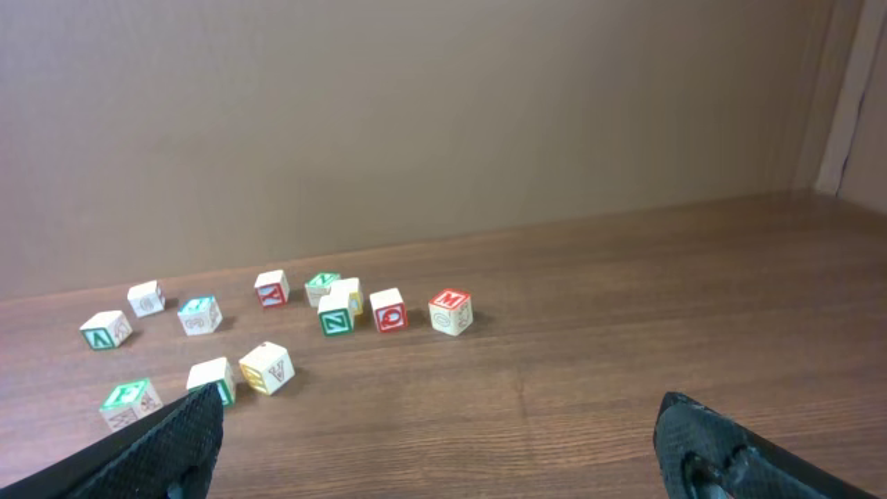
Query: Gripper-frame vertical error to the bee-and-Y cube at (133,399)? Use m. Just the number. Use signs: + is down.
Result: 0.190
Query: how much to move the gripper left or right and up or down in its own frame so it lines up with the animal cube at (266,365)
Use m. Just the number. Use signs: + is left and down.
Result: [0.148, 0.178]
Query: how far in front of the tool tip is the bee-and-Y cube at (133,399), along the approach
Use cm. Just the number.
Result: 20.3
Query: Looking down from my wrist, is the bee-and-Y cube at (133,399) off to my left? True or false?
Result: true
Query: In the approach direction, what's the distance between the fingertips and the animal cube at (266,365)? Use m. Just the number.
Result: 0.233
